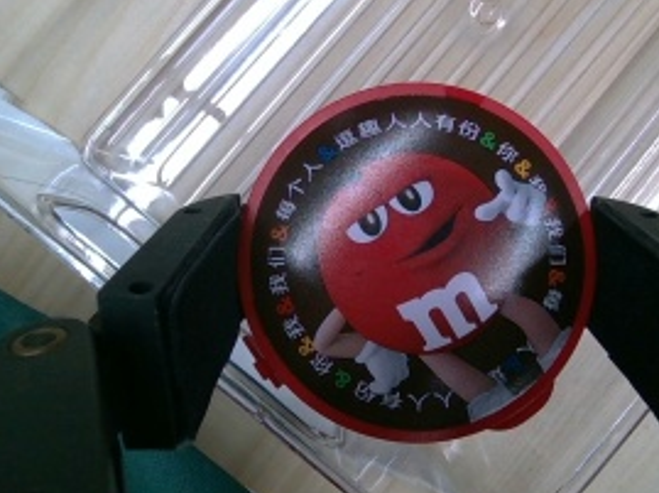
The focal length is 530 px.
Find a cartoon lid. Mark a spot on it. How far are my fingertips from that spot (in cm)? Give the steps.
Where the fingertips would meet: at (427, 242), depth ≈ 11.2 cm
Cartoon lid: at (417, 251), depth ≈ 8.2 cm
Ahead = object depth − fingertip depth = 8.2 − 11.2 = -3.0 cm
Right of the fingertips ≈ -0.4 cm
Down from the fingertips ≈ 0.1 cm
Total distance = √(ahead² + right² + down²) = √((-3.0)² + (-0.4)² + 0.1²) = 3.0 cm
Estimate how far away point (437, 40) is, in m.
0.19
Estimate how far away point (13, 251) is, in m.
0.18
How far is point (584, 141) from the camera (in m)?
0.19
